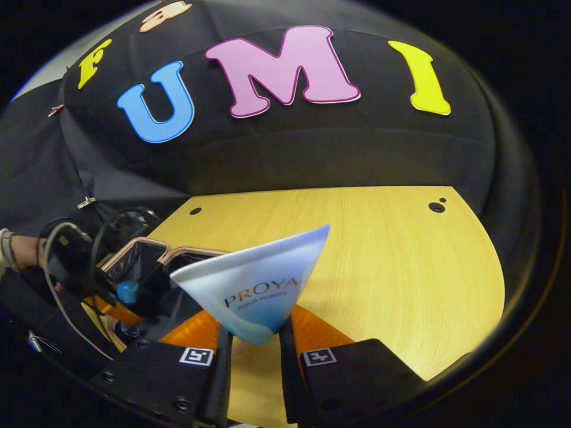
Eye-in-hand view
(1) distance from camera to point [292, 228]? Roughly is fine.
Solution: 0.49 m
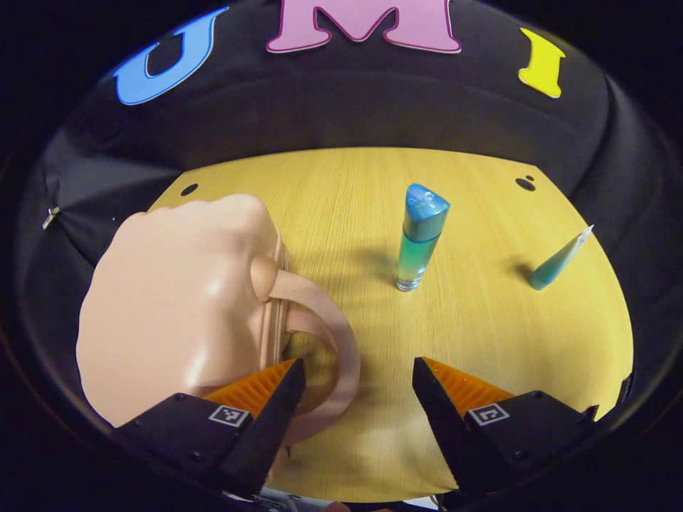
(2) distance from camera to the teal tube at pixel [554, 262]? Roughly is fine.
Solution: 0.20 m
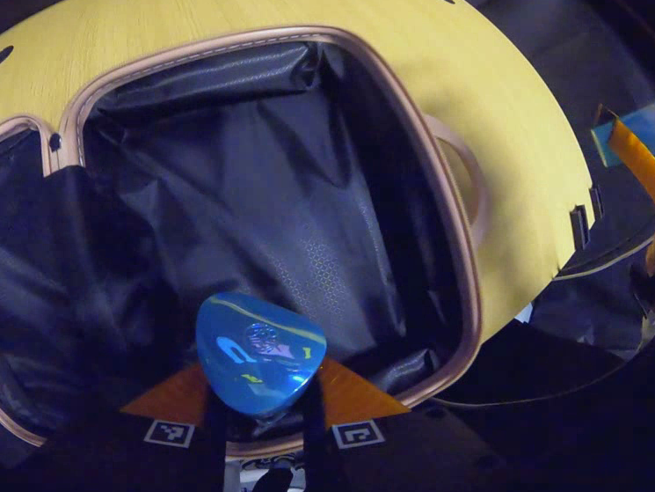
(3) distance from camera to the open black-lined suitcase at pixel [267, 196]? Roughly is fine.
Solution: 0.22 m
